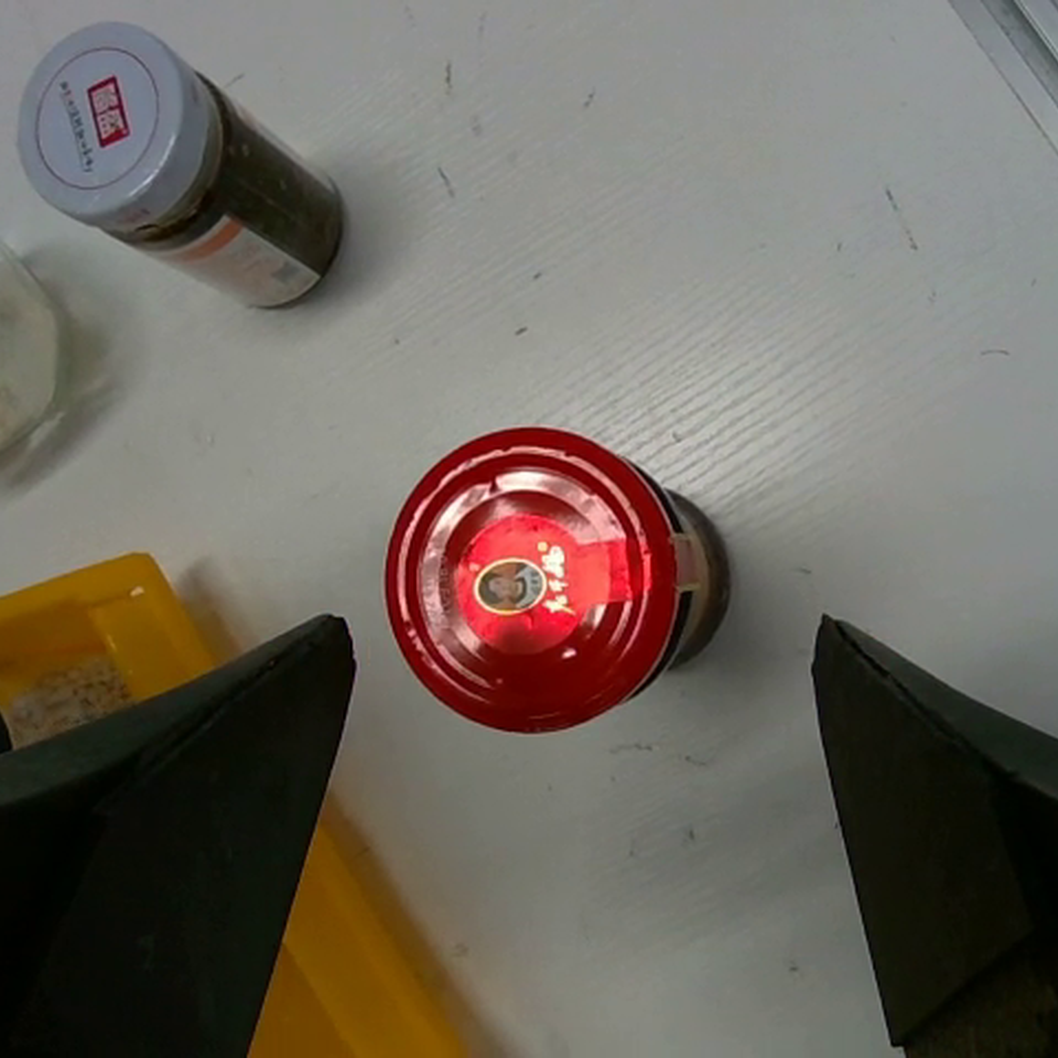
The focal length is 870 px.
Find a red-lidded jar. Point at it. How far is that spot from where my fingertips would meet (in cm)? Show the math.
Where the fingertips would meet: pixel (581, 638), depth ~ 14.9 cm
Red-lidded jar: pixel (552, 578), depth ~ 18.3 cm
Forward = object depth - fingertip depth = 18.3 - 14.9 = 3.4 cm
Right of the fingertips ~ -0.8 cm
Down from the fingertips ~ -0.9 cm
Straight-line distance = sqrt(forward**2 + right**2 + down**2) = sqrt(3.4**2 + (-0.8)**2 + (-0.9)**2) = 3.6 cm
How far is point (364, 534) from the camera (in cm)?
34.0
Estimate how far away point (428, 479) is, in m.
0.191
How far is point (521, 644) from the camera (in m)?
0.184
